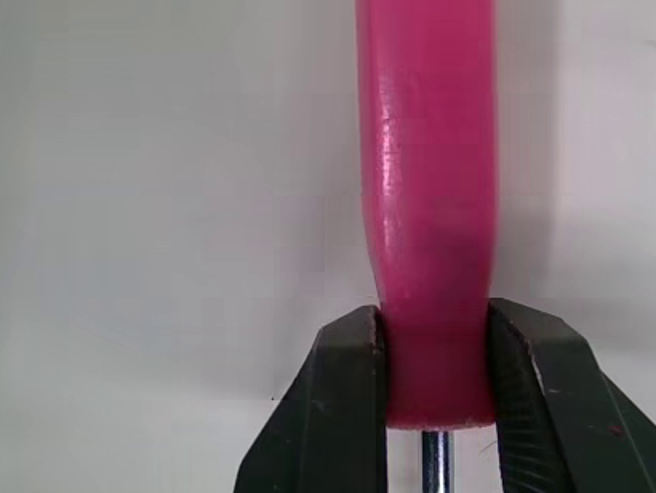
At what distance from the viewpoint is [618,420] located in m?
0.06

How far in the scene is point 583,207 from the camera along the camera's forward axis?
4.00 inches

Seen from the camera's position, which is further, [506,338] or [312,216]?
[312,216]

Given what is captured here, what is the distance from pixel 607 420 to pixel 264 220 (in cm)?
6.4

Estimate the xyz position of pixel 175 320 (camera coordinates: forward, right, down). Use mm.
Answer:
(113, -27, 13)

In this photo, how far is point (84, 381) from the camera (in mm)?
116

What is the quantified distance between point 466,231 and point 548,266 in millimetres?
23

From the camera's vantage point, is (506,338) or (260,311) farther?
(260,311)

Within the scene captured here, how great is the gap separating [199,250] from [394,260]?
1.54 inches

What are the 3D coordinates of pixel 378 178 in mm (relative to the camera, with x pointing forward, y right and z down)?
(90, 7, -10)

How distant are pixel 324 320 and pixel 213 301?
0.02 m

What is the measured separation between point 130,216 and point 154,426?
0.123ft

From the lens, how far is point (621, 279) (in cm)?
10.1

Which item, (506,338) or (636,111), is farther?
(636,111)

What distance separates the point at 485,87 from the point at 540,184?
0.02 metres

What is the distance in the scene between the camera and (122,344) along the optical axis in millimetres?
115

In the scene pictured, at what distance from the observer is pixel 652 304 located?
0.331 ft

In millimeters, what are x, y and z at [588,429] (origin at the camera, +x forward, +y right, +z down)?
(62, 27, 19)

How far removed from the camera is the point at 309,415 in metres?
0.07

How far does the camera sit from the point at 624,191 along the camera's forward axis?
0.333ft

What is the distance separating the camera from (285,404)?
0.07 m
